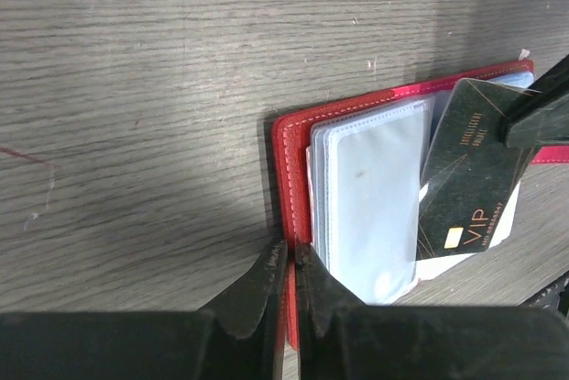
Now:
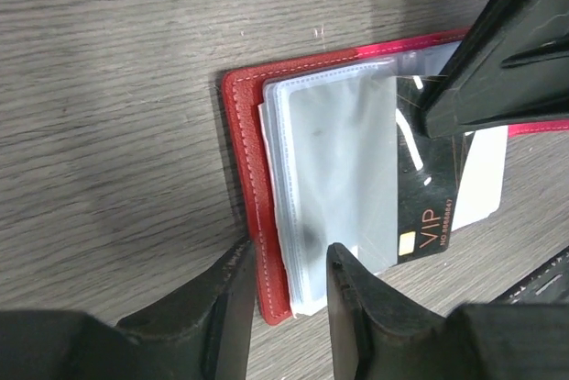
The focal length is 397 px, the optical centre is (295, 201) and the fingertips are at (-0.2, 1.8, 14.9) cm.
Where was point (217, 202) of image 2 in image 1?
[260, 220]
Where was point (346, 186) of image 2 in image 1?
[382, 223]
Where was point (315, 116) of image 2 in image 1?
[359, 158]
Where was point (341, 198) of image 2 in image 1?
[375, 233]
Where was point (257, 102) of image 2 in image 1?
[306, 145]
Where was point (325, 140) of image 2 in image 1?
[366, 181]
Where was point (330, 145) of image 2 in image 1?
[370, 185]
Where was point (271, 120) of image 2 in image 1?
[318, 164]
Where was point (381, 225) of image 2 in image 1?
[405, 249]
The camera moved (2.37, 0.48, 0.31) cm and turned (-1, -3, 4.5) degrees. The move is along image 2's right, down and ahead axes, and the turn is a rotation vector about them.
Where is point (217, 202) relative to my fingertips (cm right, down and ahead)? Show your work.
Same point in image 1: (260, 220)
Lens distortion: small
With the camera's turn undone = (260, 220) rotated by (1, 3, -4.5) degrees = (282, 215)
Disparity in x = 282 - 217 = 65 px
Pixels from centre = 282 - 295 = -13 px
Depth = (focal length * move right - pixels from centre * move ahead) / disparity = (397 * 2.37 - (-13) * 0.31) / 65 = (940.89 - (-4.03)) / 65 = 944.92 / 65 = 14.5 cm
Right of the camera = (x - centre x) * depth / focal length = (217 - 295) * 14.5 / 397 = -2.8 cm
Down from the camera = (y - centre y) * depth / focal length = (202 - 201) * 14.5 / 397 = 0.0 cm
Offset = (right, down, depth) - fingertips = (-2.8, 0.0, 14.5) - (-0.2, 1.8, 14.9) = (-2.6, -1.8, -0.4) cm
Would closing now pinch that exact spot? maybe
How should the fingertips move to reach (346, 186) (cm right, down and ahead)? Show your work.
Same point in image 1: (382, 223)
Lens distortion: small
With the camera's turn undone = (382, 223) rotated by (1, 3, -4.5) degrees = (405, 209)
Disparity in x = 405 - 346 = 59 px
Pixels from centre = 405 - 295 = 110 px
Depth = (focal length * move right - pixels from centre * move ahead) / disparity = (397 * 2.37 - 110 * 0.31) / 59 = (940.89 - 34.1) / 59 = 906.79 / 59 = 15.4 cm
Right of the camera = (x - centre x) * depth / focal length = (346 - 295) * 15.4 / 397 = 2.0 cm
Down from the camera = (y - centre y) * depth / focal length = (186 - 201) * 15.4 / 397 = -0.6 cm
Offset = (right, down, depth) - fingertips = (2.0, -0.6, 15.4) - (-0.2, 1.8, 14.9) = (2.2, -2.4, 0.5) cm
Would closing now pinch that exact spot? no
